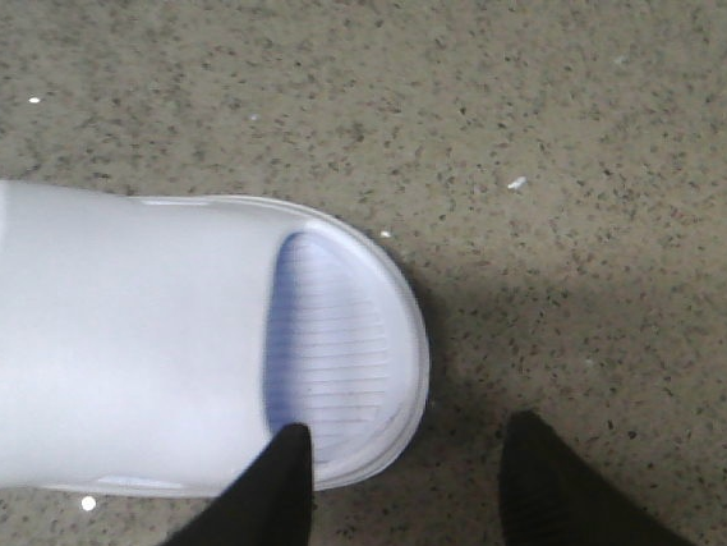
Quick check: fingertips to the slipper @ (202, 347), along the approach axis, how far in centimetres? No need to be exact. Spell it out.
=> Six centimetres
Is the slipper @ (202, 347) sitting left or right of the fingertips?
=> Left
